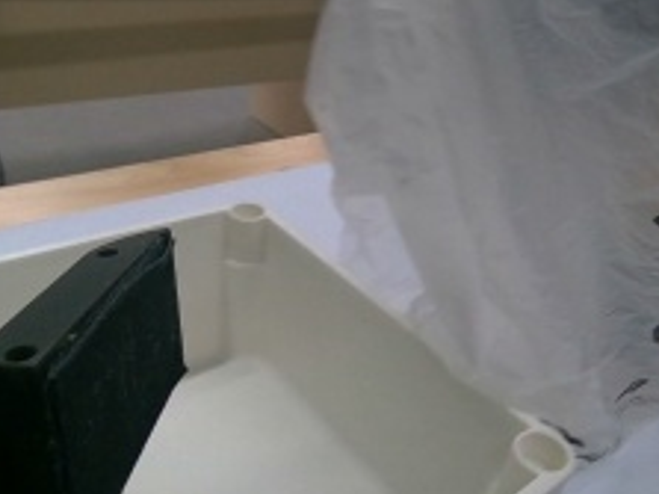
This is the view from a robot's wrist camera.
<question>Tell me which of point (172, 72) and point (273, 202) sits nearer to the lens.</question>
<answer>Point (273, 202).</answer>
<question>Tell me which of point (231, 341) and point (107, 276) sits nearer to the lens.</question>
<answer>Point (107, 276).</answer>
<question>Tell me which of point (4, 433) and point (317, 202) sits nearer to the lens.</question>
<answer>Point (4, 433).</answer>
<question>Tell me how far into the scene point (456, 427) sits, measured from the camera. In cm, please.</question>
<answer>23 centimeters.</answer>
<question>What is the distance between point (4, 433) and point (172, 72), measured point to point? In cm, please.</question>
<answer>164 centimeters.</answer>
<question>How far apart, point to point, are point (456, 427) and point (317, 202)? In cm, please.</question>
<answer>29 centimeters.</answer>
